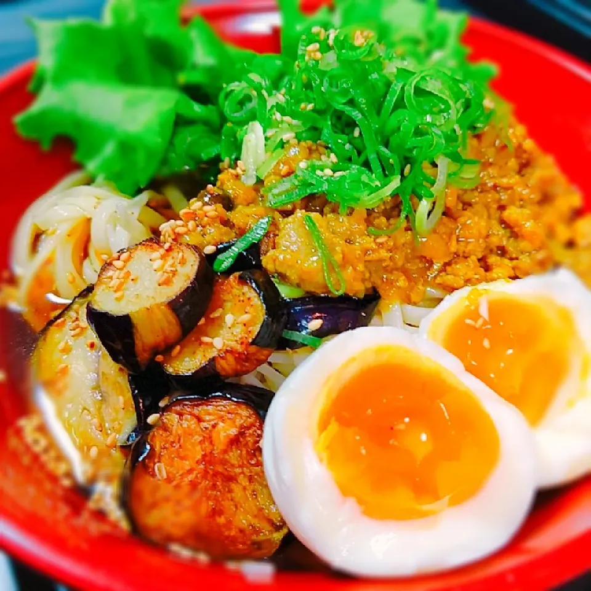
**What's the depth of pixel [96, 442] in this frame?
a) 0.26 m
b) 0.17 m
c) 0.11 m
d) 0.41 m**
b) 0.17 m

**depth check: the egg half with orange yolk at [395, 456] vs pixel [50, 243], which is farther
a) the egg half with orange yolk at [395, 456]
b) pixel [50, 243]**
b) pixel [50, 243]

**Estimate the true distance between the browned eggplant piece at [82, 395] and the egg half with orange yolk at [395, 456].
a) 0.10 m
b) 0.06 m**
b) 0.06 m

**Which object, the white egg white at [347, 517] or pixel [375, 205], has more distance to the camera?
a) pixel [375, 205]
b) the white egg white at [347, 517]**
a) pixel [375, 205]

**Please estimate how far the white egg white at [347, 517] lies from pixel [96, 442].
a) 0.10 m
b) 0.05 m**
b) 0.05 m

